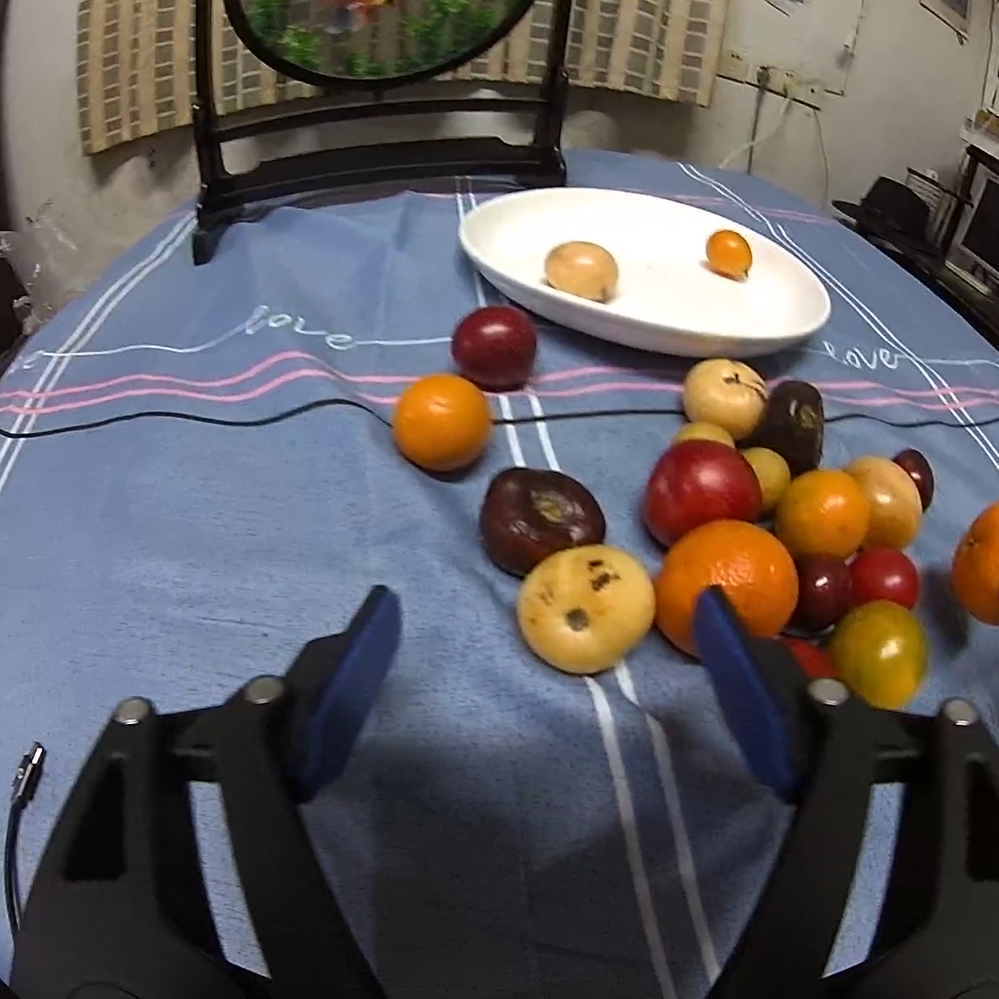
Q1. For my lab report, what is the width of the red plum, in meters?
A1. 0.039

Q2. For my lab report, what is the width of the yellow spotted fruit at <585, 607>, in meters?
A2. 0.039

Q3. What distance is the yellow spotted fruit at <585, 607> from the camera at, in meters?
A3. 0.127

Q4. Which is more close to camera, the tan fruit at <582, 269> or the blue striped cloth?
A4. blue striped cloth

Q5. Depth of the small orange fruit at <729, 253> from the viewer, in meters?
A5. 0.332

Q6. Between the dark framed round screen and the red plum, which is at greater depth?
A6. dark framed round screen

